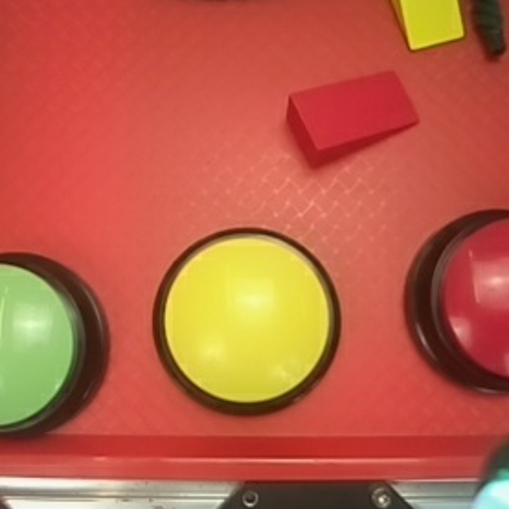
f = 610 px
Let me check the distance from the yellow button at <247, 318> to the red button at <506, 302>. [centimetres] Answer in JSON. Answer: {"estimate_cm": 11}
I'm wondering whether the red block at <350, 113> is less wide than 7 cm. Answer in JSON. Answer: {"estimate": true}
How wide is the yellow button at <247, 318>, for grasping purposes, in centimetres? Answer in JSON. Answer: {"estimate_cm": 8}
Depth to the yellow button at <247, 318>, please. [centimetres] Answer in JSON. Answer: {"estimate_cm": 26}
